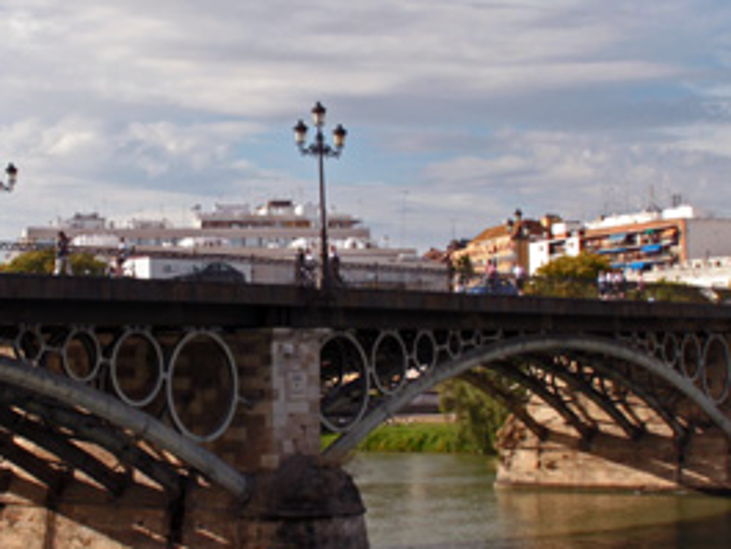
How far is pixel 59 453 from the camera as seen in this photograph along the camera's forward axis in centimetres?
2716

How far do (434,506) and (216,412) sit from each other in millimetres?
15364

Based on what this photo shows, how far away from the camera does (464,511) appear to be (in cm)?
4197

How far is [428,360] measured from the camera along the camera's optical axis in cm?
3510

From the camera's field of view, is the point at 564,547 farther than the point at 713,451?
No

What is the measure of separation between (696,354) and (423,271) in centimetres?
1398

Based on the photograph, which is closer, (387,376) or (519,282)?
(387,376)

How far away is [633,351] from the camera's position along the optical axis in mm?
41689

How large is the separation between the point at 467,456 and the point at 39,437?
34.0 meters

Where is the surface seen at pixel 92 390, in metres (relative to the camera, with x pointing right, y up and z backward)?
(-4.10, -1.75, -24.07)

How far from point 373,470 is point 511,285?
13065 mm

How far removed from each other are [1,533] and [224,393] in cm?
558

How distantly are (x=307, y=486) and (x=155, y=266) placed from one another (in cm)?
538

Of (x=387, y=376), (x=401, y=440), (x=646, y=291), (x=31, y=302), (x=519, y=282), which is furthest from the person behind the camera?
(x=401, y=440)

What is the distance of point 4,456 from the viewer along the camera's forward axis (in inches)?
1126

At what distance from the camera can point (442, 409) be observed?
61650 mm

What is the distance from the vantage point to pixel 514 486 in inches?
1899

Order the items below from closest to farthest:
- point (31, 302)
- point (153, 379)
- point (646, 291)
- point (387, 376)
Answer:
1. point (31, 302)
2. point (153, 379)
3. point (387, 376)
4. point (646, 291)

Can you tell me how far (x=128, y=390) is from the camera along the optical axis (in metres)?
29.0

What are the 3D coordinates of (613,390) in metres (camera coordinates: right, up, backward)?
(7.27, -3.43, -48.86)

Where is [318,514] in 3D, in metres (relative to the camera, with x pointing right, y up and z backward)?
(-0.81, -4.13, -27.87)

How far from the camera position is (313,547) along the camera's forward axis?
90.8 ft

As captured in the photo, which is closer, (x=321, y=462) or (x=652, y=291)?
(x=321, y=462)
